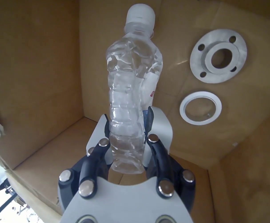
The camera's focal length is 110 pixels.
Query: What depth does the camera see the flange seen at [215, 77] at in cm? Format: JSON
Result: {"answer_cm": 12.6}
Query: What depth does the camera see point [215, 54] at in cm? Format: JSON
Result: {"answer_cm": 11.7}
Query: What depth does the camera see point [213, 10] at in cm? Format: JSON
Result: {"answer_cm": 9.8}
Query: What depth does the camera see point [217, 160] at in cm? Format: JSON
Result: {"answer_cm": 18.7}
Query: What depth does the camera see point [109, 189] at in cm? Format: JSON
Result: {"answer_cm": 5.6}
Query: What depth does the camera see point [223, 129] at in cm? Format: JSON
Result: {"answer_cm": 15.6}
Query: From the camera's point of view, is point [89, 177] or point [188, 92] farther away? Format: JSON
Result: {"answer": "point [188, 92]"}
Query: How far off is the flange seen at [215, 77] from point [223, 129] in cm? Format: JSON
Result: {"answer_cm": 8.1}
